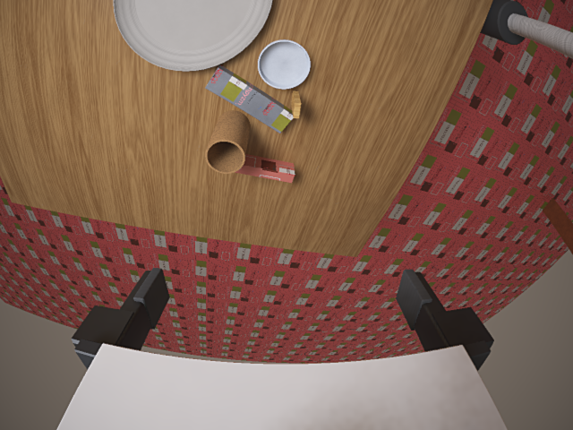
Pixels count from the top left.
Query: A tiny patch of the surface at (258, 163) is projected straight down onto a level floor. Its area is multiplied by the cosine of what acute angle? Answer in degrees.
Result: 89
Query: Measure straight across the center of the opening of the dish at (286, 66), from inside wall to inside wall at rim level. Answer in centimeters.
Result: 7.9
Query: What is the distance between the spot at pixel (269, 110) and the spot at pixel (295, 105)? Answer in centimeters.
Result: 6.3
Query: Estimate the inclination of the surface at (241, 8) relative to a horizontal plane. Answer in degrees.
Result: 0
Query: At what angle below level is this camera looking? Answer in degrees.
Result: 46
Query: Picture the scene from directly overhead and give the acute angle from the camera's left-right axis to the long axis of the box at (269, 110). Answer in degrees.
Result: 37
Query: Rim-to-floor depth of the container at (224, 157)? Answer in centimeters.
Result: 10.6
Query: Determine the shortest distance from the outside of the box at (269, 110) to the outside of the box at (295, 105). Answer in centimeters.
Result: 0.8
